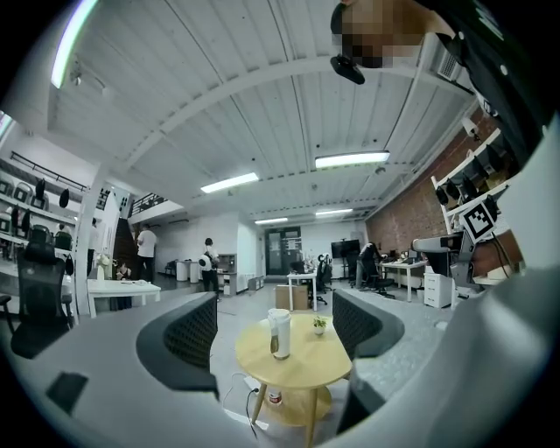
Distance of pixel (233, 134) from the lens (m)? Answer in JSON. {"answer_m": 1.72}
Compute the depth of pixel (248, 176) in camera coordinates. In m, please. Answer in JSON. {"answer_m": 2.14}
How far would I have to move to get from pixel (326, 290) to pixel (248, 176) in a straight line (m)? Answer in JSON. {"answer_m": 3.99}
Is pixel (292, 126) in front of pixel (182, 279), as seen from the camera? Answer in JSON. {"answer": true}
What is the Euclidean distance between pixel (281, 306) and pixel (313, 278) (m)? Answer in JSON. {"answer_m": 0.99}
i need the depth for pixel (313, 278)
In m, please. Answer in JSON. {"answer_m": 2.54}
